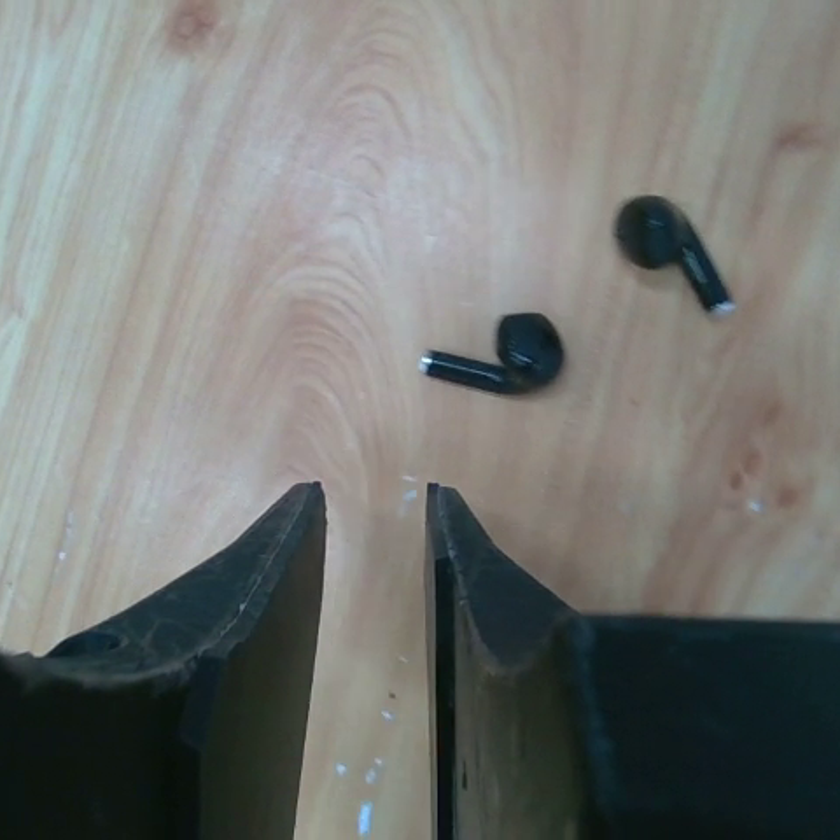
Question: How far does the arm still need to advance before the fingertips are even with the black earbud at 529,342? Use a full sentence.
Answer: The remaining forward travel before the fingers are even with the black earbud at 529,342 is 3.6 cm.

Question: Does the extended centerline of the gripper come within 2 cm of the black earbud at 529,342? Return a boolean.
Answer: false

